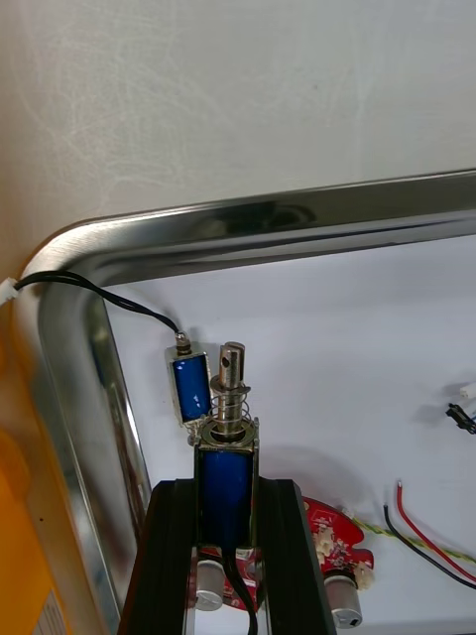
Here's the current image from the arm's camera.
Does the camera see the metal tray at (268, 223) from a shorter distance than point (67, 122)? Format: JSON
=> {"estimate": true}
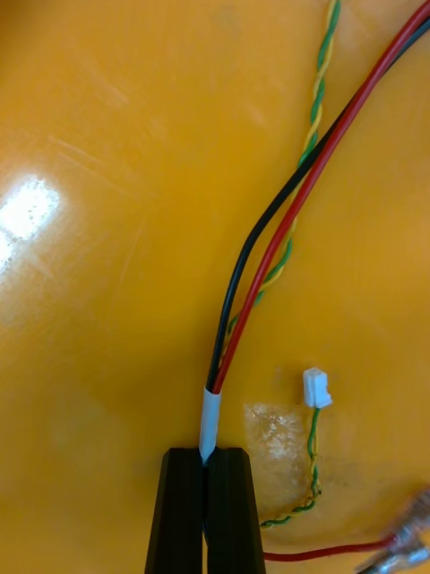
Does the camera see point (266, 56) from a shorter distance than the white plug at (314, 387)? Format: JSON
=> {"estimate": true}
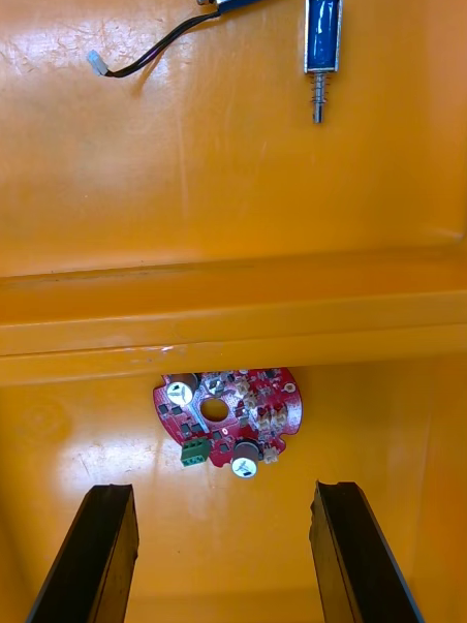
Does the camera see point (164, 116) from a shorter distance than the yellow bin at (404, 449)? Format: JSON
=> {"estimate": true}
